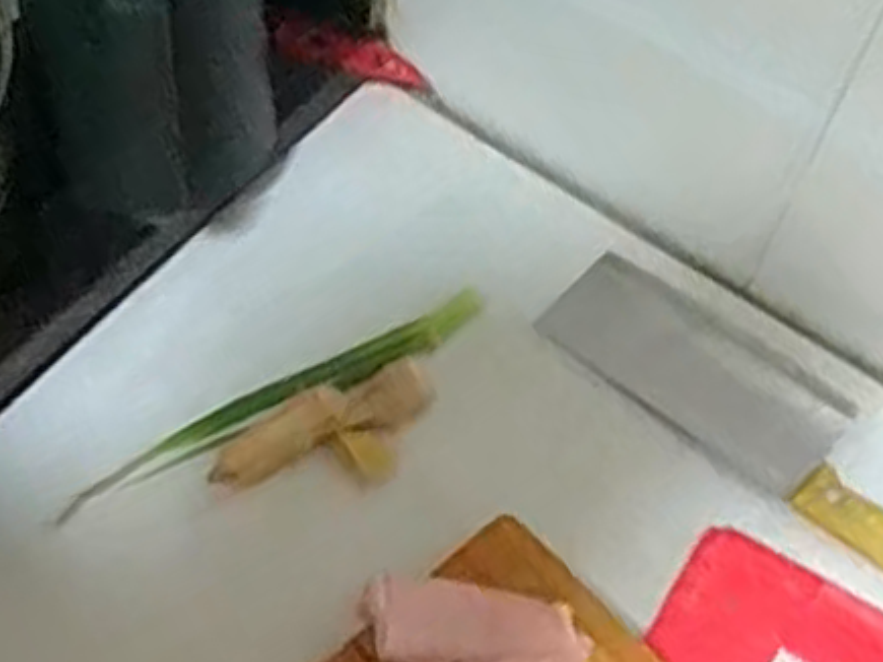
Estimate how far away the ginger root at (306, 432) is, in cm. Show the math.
Edge pixels: (208, 473), (431, 404)
Real size ≈ 13.5 cm
Size in pixels = √((431 − 208)² + (473 − 404)²) = 233 px
Focal length ≈ 1310 px
Depth = focal length × real size / size in pixels = 1310 × 13.5 / 233 = 75.9 cm
